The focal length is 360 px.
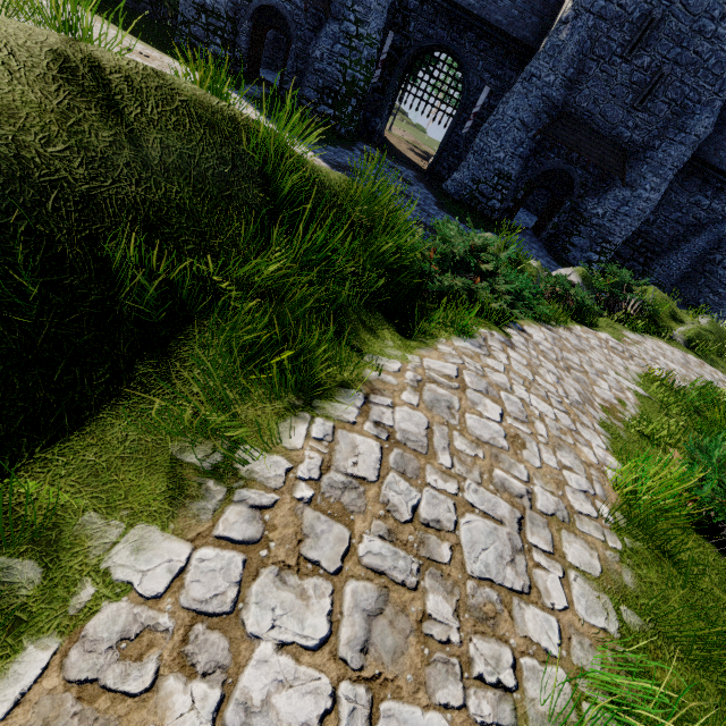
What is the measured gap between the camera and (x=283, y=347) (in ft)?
9.40

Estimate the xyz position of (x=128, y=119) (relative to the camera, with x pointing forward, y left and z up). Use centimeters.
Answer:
(281, 181, 188)

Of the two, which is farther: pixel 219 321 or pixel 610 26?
pixel 610 26

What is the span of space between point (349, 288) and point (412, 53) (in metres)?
27.2

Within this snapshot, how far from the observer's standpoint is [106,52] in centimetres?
296

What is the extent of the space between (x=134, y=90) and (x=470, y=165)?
80.1 ft

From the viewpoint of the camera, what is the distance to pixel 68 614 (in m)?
1.53

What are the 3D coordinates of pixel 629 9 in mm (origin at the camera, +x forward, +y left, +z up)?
(18281, -13397, 17796)

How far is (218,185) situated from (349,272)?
67.8 inches

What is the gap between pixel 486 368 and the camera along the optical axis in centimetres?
423

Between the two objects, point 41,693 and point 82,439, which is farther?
point 82,439

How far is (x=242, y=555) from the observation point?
185cm

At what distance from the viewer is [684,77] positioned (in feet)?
63.3

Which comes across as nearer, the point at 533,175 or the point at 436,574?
the point at 436,574

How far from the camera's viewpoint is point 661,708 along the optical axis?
210cm

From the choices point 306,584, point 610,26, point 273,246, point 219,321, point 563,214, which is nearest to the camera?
point 306,584

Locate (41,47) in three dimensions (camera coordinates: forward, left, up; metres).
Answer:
(2.61, 2.31, 2.27)

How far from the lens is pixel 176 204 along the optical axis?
9.40 feet

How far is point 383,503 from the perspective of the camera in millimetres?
2311

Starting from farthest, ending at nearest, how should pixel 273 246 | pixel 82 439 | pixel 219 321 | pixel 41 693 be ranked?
1. pixel 273 246
2. pixel 219 321
3. pixel 82 439
4. pixel 41 693

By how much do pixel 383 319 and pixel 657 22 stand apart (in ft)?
85.5

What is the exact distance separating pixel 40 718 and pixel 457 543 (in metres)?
2.04

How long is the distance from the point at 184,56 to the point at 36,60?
25996mm
